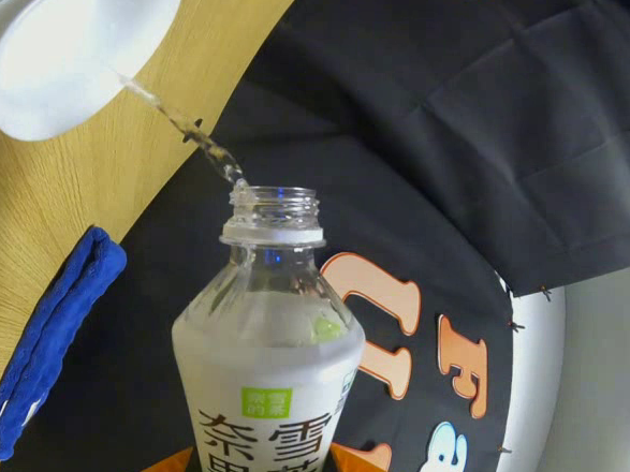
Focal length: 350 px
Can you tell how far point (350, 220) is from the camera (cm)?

About 83.9 centimeters.

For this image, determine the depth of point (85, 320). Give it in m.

About 0.445 meters.

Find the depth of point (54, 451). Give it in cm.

About 30.4 centimeters.

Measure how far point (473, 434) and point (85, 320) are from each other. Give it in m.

About 1.129 meters.

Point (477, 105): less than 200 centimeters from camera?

Yes.

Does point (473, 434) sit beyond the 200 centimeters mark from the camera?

No.

